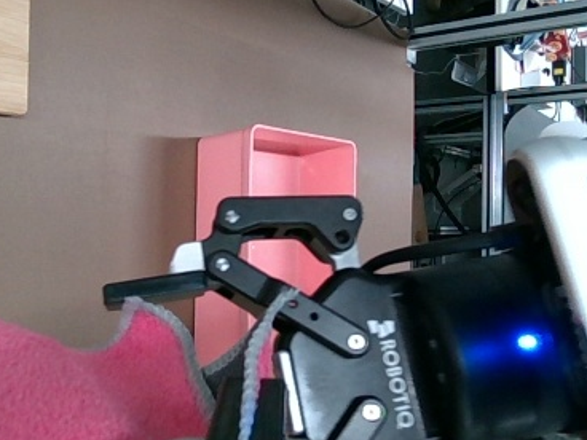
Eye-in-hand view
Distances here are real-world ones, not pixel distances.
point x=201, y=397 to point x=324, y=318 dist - 2.1 inches
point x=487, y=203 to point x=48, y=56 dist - 61.7 inches
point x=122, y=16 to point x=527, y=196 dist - 24.2 inches
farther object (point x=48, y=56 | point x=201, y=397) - point x=48, y=56
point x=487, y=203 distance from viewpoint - 76.4 inches
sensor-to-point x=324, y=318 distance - 8.4 inches
